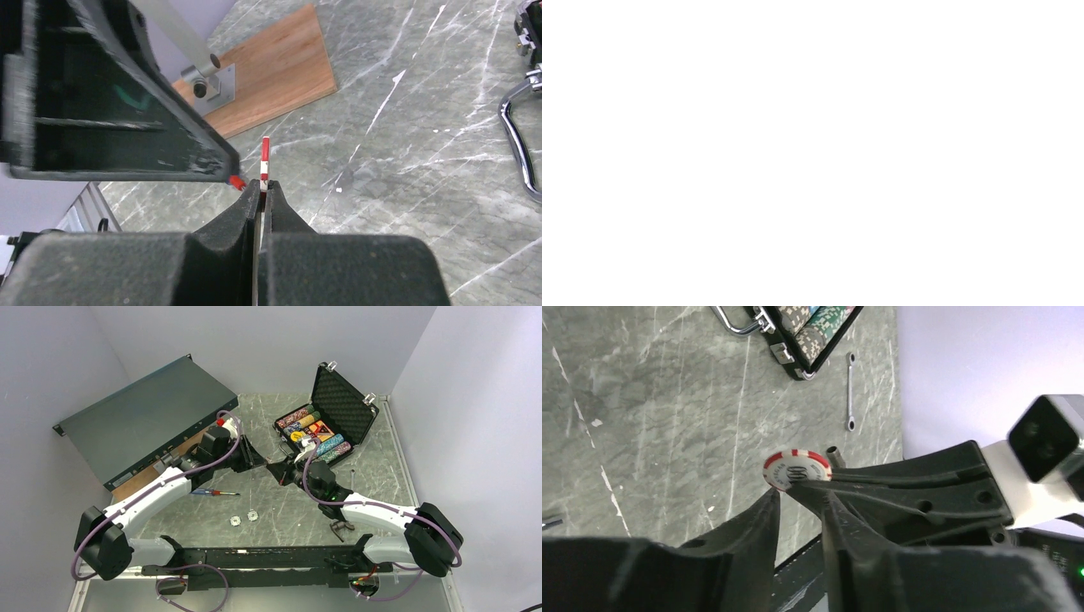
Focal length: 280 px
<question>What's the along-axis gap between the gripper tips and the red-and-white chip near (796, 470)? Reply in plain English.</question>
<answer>The gripper's remaining advance to be level with the red-and-white chip near (796, 470) is 1.4cm.</answer>
